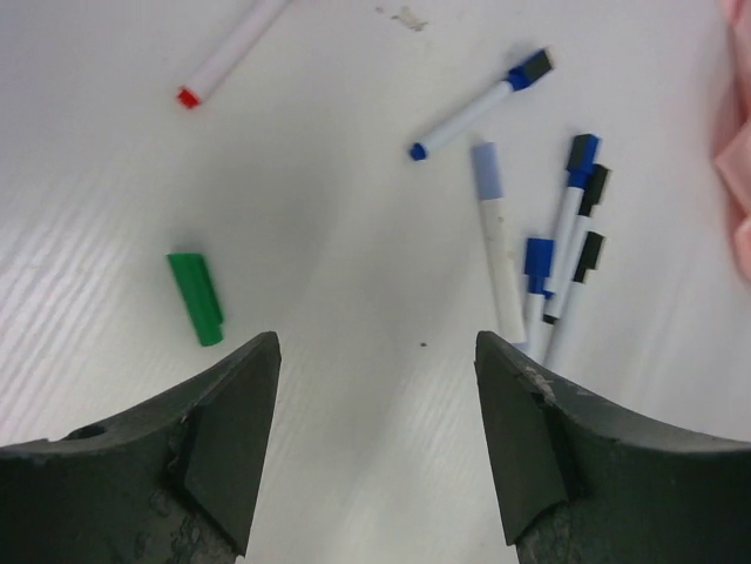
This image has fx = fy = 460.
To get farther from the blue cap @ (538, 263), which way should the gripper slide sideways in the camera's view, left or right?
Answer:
left
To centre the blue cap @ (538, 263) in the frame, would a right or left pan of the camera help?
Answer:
right
